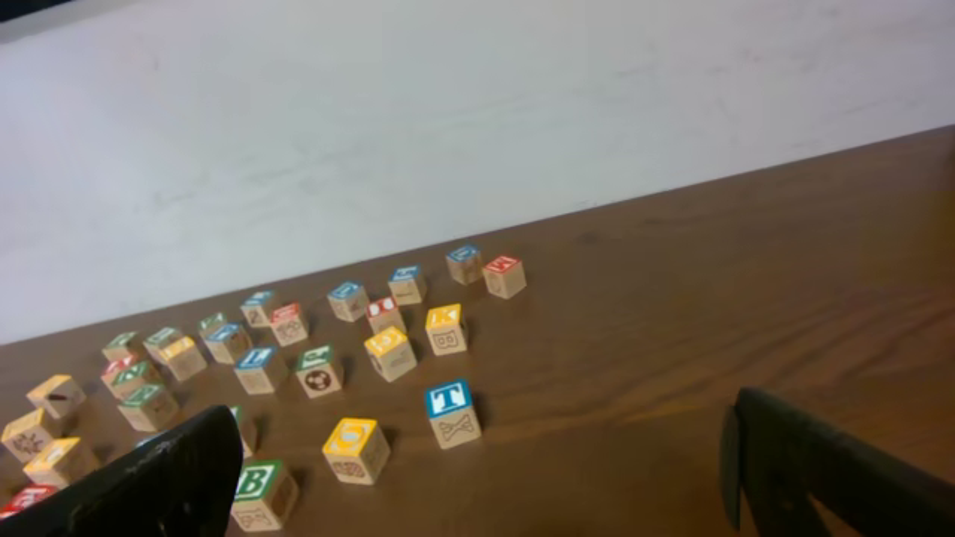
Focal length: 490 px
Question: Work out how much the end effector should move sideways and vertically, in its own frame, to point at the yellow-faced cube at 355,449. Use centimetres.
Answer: Go 7.6 centimetres to the left and 16.6 centimetres down.

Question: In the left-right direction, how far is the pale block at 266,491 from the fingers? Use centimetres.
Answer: About 12.9 centimetres to the left.

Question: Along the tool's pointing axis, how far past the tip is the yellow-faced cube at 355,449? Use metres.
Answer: Around 0.162 metres to go.

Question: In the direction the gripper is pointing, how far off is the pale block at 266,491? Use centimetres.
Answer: 14.1 centimetres in the pointing direction.

